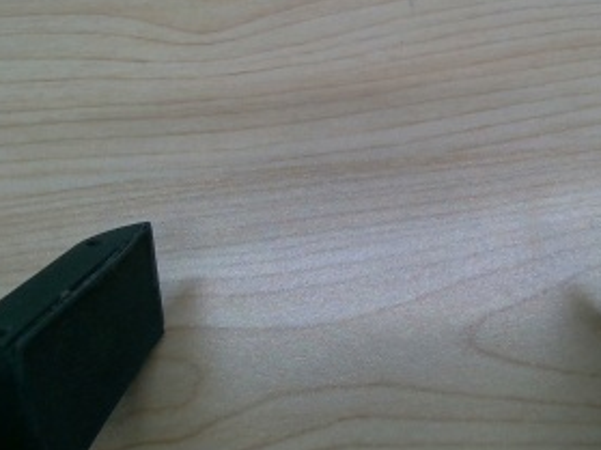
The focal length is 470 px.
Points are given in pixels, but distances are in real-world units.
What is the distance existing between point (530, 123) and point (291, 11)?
75 millimetres

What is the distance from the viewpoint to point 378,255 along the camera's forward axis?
0.102 metres

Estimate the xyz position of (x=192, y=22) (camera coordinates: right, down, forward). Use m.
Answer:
(-0.031, -0.059, 0.137)

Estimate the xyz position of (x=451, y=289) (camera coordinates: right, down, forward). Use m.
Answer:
(0.032, 0.014, 0.098)

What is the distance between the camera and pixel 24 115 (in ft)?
0.421

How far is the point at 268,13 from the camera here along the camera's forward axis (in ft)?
0.446

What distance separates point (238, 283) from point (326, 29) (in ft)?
0.252

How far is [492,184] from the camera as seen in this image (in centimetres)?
10.7

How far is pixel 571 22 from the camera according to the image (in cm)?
12.5

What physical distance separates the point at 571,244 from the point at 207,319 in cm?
8.1

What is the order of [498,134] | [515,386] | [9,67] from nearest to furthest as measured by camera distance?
[515,386], [498,134], [9,67]

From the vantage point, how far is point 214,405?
0.093 m

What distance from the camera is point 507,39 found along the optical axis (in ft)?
0.408

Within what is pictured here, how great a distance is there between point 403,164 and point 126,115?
0.073 m

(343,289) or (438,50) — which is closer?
(343,289)

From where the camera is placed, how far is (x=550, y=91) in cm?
11.6

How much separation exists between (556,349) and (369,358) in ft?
0.125

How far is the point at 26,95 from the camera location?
131mm

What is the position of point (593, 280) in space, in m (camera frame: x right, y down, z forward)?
(0.063, 0.012, 0.095)

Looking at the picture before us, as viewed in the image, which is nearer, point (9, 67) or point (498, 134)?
point (498, 134)

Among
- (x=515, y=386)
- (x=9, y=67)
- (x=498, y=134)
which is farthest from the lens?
(x=9, y=67)

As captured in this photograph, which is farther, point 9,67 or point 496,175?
point 9,67

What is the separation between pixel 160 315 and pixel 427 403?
0.056m
